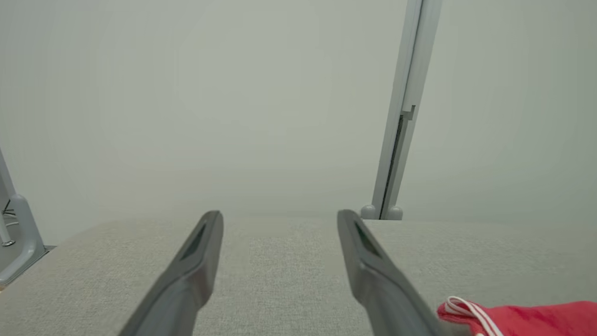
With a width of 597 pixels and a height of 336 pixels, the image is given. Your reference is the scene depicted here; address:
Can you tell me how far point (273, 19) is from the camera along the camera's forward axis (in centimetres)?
64.8

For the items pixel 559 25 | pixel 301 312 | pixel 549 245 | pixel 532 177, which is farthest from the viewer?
pixel 532 177

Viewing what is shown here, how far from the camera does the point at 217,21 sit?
0.642m

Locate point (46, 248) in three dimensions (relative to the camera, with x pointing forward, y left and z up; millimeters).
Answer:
(792, 757, -237)

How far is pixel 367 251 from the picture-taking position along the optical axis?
0.284 ft

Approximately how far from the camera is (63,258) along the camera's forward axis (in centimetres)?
33.3

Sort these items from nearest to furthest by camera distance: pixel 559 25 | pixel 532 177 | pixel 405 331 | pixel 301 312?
pixel 405 331 < pixel 301 312 < pixel 559 25 < pixel 532 177

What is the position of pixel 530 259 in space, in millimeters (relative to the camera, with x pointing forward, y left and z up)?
(364, -304, -119)

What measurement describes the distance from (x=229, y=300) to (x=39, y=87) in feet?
2.434

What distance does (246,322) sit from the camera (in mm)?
241

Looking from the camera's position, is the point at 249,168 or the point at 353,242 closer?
the point at 353,242

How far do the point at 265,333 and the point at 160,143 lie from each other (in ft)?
2.003

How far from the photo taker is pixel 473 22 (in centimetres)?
66.0

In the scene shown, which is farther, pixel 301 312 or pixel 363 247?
pixel 301 312

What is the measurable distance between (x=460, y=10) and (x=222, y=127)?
0.590 meters

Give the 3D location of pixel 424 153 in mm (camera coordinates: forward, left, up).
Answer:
(748, -321, 36)

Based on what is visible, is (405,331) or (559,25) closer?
(405,331)

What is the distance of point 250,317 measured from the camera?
247mm

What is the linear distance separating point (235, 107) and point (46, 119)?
469 millimetres

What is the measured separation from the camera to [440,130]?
28.76 inches

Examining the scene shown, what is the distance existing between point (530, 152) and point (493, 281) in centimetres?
60.5

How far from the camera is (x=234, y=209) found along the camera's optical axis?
0.772 metres

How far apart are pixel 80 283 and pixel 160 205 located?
0.500 m
